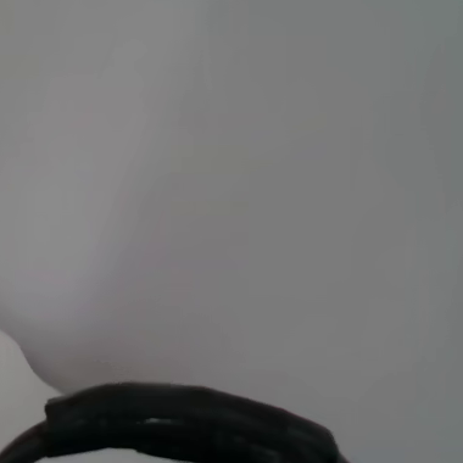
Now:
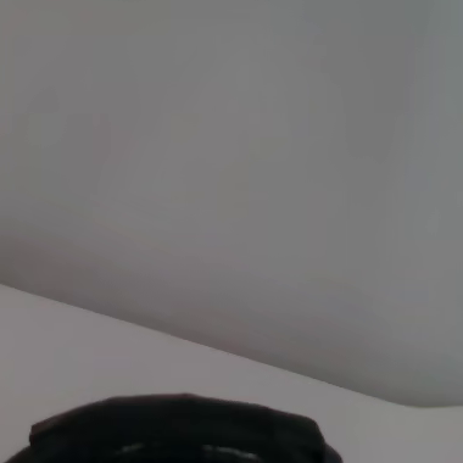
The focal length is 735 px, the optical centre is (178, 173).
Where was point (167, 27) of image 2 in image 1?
[341, 209]
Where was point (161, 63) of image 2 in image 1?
[326, 243]
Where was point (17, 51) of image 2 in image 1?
[180, 194]
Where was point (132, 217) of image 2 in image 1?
[256, 388]
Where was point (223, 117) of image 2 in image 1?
[381, 314]
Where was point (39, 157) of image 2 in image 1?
[174, 301]
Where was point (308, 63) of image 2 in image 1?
out of view
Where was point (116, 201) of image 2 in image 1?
[243, 367]
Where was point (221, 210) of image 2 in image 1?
[355, 409]
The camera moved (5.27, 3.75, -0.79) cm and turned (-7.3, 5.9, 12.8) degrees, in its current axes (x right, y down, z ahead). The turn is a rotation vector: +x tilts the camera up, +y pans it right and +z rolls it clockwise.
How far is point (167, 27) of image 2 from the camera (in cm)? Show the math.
Same point in image 1: (341, 209)
Lens distortion: small
With the camera's turn undone = (341, 209) rotated by (7.3, -5.9, -12.8) degrees = (258, 88)
Shift in x = 258 - 167 = 91 px
Pixels from centre = 258 - 178 = 80 px
Depth = (focal length × move right - pixels from centre × move ahead) / shift = (735 × 5.27 - 80 × (-0.79)) / 91 = (3873.45 - (-63.2)) / 91 = 3936.65 / 91 = 43.3 cm
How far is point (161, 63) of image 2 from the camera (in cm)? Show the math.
Same point in image 1: (326, 243)
Lens distortion: small
With the camera's turn undone = (326, 243) rotated by (7.3, -5.9, -12.8) degrees = (250, 124)
Shift in x = 250 - 161 = 89 px
Pixels from centre = 250 - 178 = 72 px
Depth = (focal length × move right - pixels from centre × move ahead) / shift = (735 × 5.27 - 72 × (-0.79)) / 89 = (3873.45 - (-56.88)) / 89 = 3930.33 / 89 = 44.2 cm
